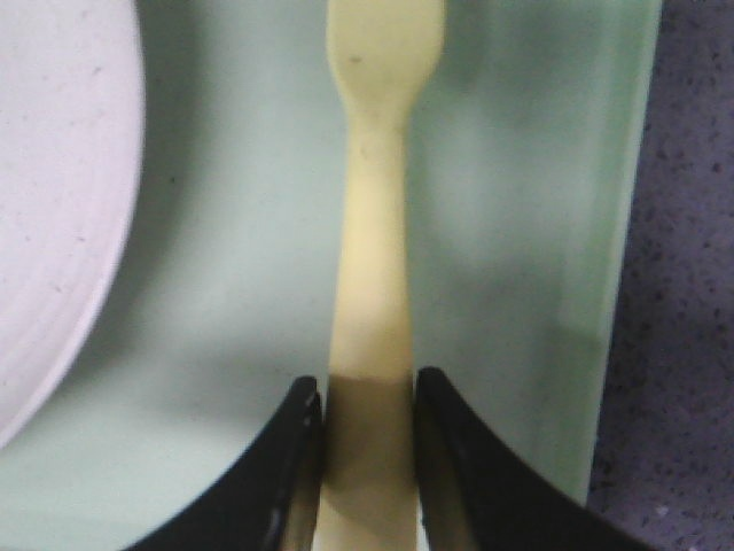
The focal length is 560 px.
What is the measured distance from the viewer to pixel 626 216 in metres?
0.14

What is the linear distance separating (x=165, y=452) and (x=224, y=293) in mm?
44

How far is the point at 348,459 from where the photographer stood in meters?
0.09

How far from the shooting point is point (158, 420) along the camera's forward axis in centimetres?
14.6

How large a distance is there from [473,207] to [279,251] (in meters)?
0.05

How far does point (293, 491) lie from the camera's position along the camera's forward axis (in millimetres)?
74

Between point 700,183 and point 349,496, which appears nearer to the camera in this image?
point 349,496

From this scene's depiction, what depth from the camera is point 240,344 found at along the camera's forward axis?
14.6 centimetres

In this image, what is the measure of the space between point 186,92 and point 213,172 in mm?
21

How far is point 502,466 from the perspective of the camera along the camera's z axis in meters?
0.08

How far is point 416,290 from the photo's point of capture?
145 millimetres

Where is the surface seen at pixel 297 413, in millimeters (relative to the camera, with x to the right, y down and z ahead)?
(-11, 25, 93)

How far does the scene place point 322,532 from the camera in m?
0.06

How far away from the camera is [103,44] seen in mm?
135

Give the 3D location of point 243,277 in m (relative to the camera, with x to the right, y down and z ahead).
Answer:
(-0.031, 0.004, 0.145)

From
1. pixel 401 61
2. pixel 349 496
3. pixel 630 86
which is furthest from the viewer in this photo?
pixel 630 86

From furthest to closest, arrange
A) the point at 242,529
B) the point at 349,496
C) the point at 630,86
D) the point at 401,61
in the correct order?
the point at 630,86
the point at 401,61
the point at 349,496
the point at 242,529

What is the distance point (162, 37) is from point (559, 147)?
103 millimetres

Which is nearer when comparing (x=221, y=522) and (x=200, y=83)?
(x=221, y=522)

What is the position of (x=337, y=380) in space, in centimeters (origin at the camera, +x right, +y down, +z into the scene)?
(-0.5, 2.2, 10.6)

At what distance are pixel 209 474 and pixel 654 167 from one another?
0.14 m

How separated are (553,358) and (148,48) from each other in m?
0.13

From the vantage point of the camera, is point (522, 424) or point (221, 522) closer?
point (221, 522)
